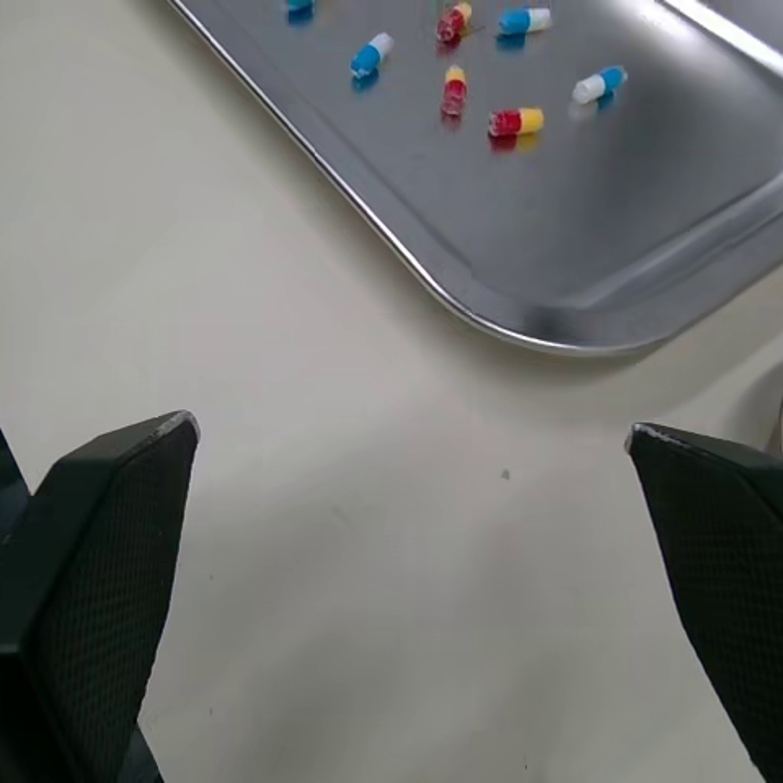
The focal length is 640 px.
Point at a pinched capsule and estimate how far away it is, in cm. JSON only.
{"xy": [517, 121], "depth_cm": 21.5}
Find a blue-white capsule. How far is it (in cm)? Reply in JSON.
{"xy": [369, 57], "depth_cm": 22.9}
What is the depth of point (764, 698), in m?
0.07
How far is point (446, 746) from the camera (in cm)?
13.4
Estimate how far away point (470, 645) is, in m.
0.14
